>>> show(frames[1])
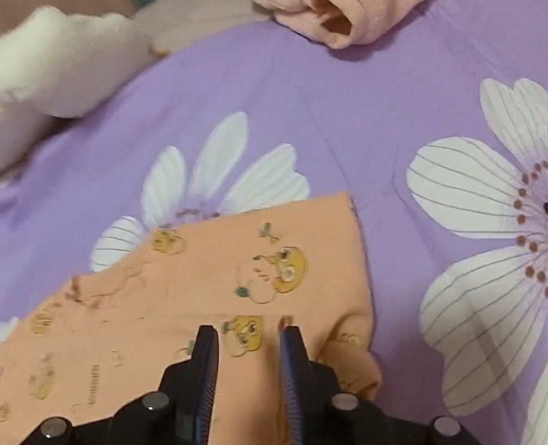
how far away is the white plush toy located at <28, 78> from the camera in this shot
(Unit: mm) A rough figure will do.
270 millimetres
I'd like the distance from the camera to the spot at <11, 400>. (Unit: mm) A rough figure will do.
227 millimetres
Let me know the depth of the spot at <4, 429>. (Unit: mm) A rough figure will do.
205 millimetres
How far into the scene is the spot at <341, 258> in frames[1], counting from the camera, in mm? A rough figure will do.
191 millimetres
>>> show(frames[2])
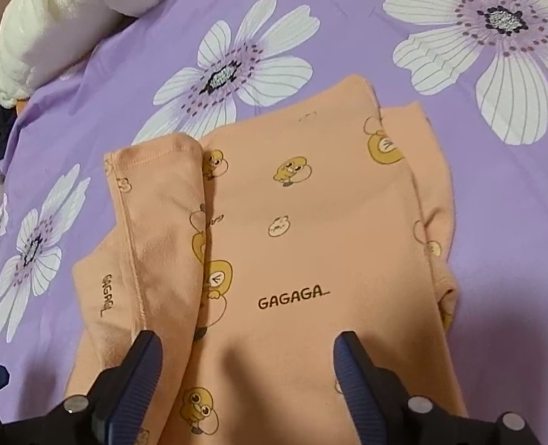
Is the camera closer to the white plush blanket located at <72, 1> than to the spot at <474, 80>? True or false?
false
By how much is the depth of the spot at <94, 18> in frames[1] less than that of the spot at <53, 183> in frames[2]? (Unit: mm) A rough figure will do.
151 millimetres
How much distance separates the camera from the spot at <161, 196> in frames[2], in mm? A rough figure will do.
201 millimetres
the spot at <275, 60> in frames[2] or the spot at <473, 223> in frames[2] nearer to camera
the spot at <473, 223> in frames[2]
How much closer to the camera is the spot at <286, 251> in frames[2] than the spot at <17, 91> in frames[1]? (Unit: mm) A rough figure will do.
107 millimetres
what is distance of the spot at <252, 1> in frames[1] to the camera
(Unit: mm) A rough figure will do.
460 millimetres
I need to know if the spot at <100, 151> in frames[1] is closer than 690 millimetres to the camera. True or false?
true
